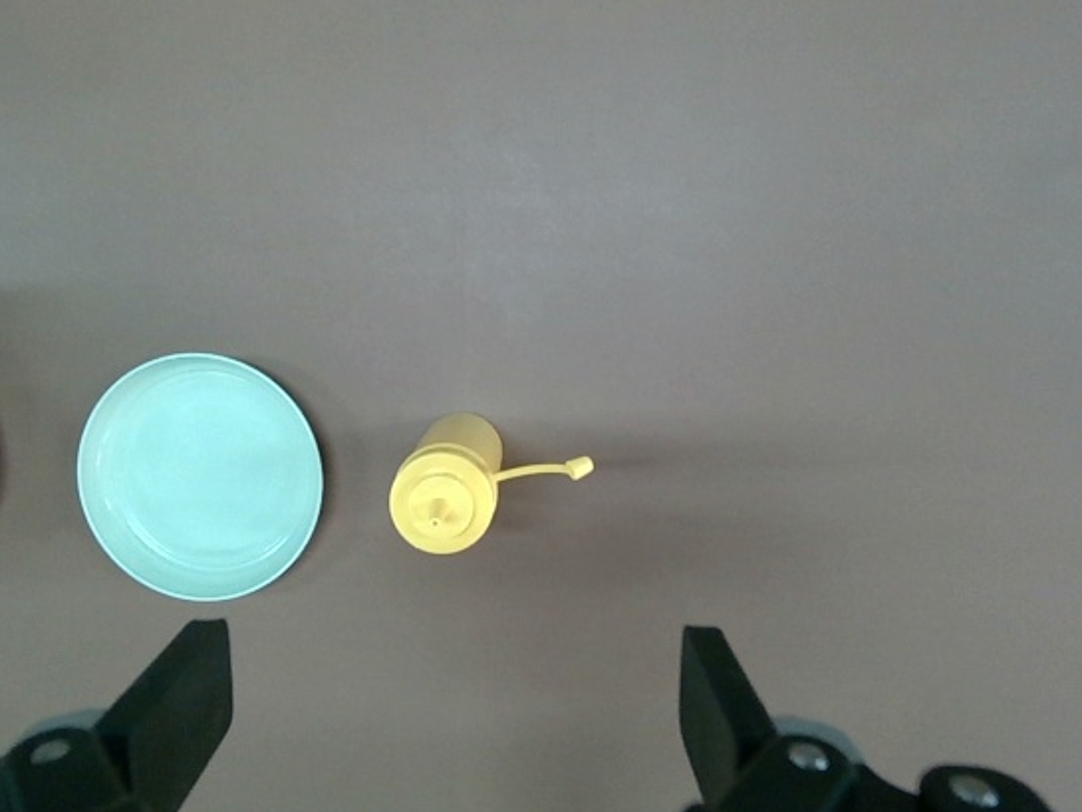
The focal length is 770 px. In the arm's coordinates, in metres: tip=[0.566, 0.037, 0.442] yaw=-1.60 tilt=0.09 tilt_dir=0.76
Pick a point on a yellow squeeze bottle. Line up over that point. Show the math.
Yellow squeeze bottle: at (443, 495)
Going straight down, the gripper lands at: (529, 409)
Gap right in the picture ≈ -0.043 m
Gap up in the picture ≈ -0.029 m
Picture right, in the arm's axes = (cos(yaw), sin(yaw)) = (cos(-1.60), sin(-1.60)) = (-0.029, -1.000)
Picture up, in the arm's axes = (-sin(yaw), cos(yaw)) = (1.000, -0.029)
Move = gap right · picture right + gap up · picture up = -0.043 · (-0.029, -1.000) + (-0.029) · (1.000, -0.029) = (-0.028, 0.044) m
Goal = tip + move = (0.566, 0.037) + (-0.028, 0.044) = (0.538, 0.081) m
Distance to move = √((-0.028)² + 0.044²) = 0.052 m
Already lined up (within 0.02 m)? 0.052 ≥ 0.02, so no
